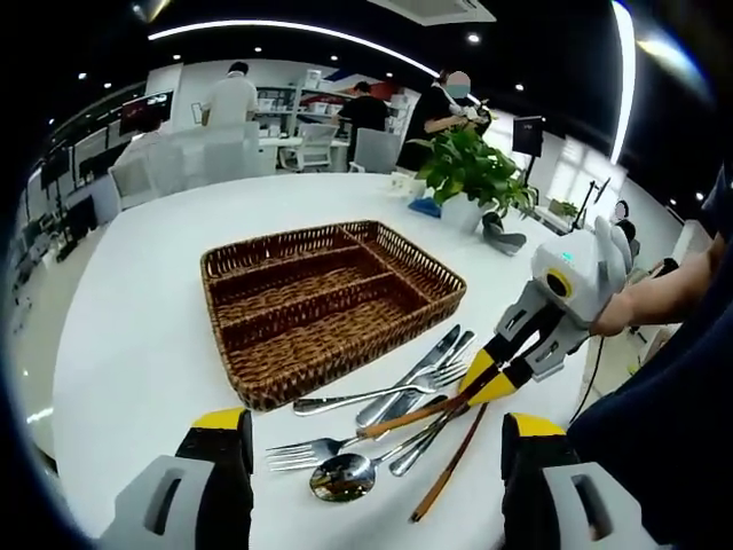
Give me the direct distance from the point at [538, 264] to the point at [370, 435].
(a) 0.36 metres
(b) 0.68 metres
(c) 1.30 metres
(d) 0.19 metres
d
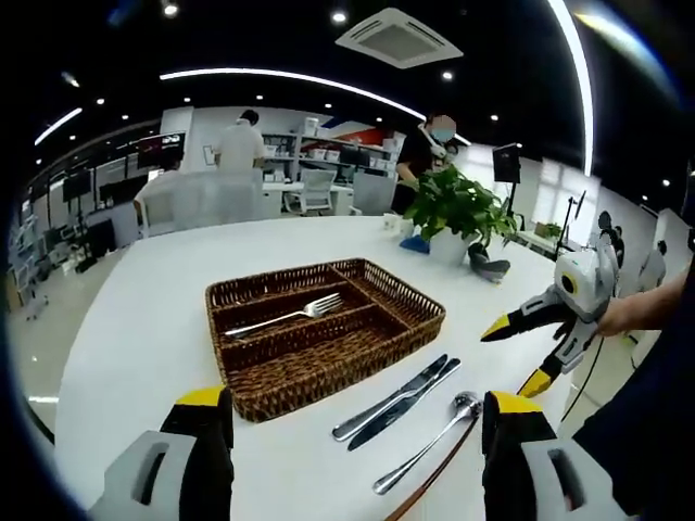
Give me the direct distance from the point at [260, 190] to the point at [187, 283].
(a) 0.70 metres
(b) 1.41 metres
a
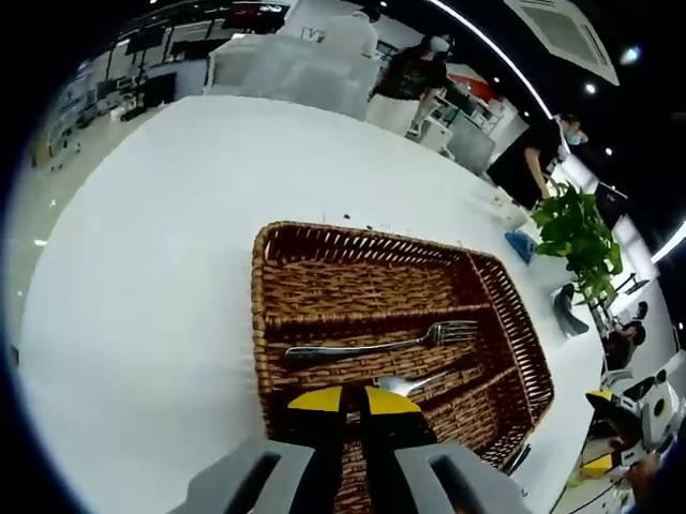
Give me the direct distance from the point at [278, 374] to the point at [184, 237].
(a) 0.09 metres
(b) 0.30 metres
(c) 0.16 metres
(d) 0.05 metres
c
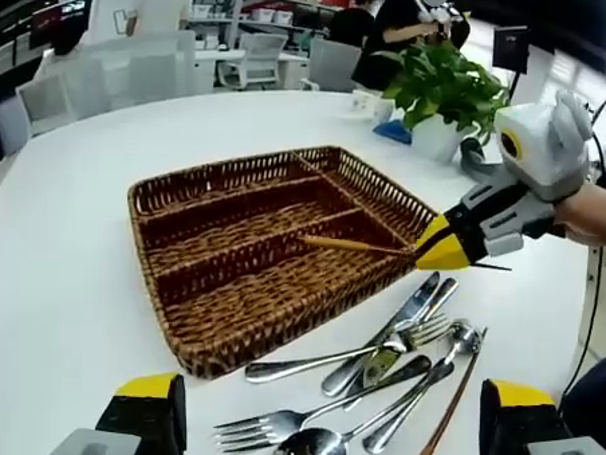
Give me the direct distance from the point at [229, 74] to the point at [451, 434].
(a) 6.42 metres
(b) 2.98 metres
b
